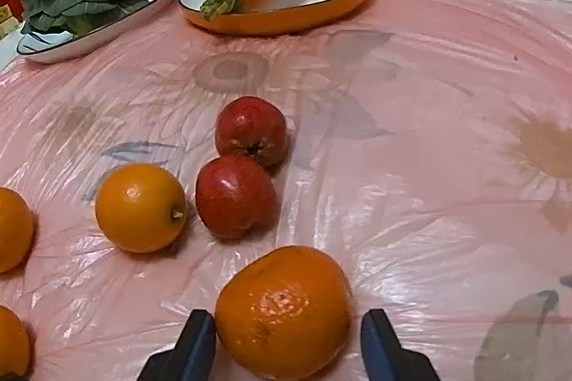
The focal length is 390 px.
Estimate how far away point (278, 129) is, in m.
0.169
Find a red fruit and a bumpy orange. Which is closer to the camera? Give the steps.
Red fruit: pixel (234, 195), depth ~ 14.7 cm
Bumpy orange: pixel (283, 314), depth ~ 11.0 cm
Comparison: 11.0 < 14.7
Closer to the camera: bumpy orange
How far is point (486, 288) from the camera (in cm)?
12.8
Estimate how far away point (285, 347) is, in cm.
10.9
